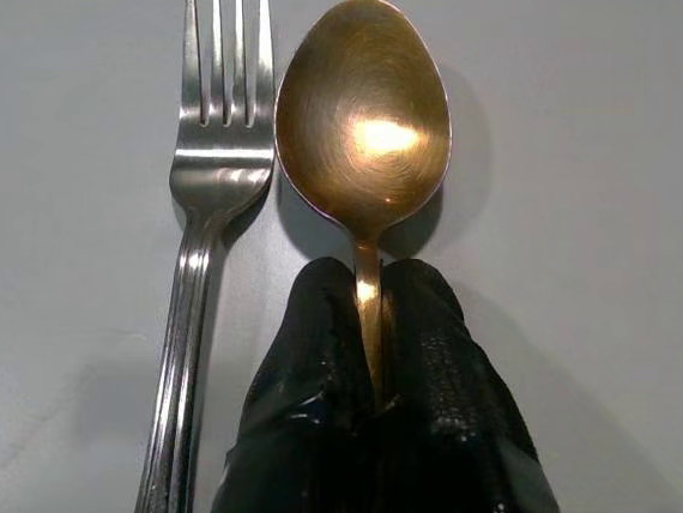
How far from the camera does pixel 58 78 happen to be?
0.420ft

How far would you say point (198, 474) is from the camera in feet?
0.306

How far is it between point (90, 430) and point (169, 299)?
0.098ft

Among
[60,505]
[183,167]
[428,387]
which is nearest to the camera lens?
[428,387]

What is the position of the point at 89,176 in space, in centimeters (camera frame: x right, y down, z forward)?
(-6.1, -1.9, 11.5)

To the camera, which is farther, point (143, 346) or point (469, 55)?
point (469, 55)

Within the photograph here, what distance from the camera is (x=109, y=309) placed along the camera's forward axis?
0.104m

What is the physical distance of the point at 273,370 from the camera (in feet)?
0.222

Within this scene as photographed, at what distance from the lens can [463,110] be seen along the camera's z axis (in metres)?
0.130

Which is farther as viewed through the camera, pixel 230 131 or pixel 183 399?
pixel 230 131

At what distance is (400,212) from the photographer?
105mm

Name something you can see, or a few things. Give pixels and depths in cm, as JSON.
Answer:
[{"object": "silver fork", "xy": [209, 200], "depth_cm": 11.1}, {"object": "gold spoon", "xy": [363, 128], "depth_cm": 10.8}]

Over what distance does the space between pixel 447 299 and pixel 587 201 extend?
0.184ft

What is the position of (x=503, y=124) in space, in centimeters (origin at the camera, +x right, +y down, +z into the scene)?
(4.3, -3.5, 12.9)

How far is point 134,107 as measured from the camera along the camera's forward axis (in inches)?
4.83

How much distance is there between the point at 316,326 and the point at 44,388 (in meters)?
0.066

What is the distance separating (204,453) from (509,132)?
106mm

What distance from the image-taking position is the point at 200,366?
0.102 metres
